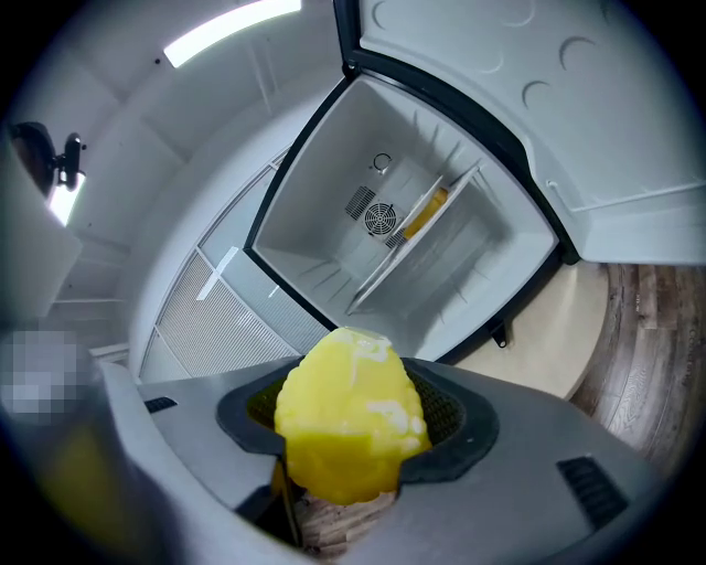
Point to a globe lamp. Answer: There isn't a globe lamp in this view.
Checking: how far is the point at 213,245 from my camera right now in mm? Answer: 1280 mm
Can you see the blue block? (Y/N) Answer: N
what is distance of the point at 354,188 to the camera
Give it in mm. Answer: 402 mm
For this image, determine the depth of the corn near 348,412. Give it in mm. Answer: 62 mm
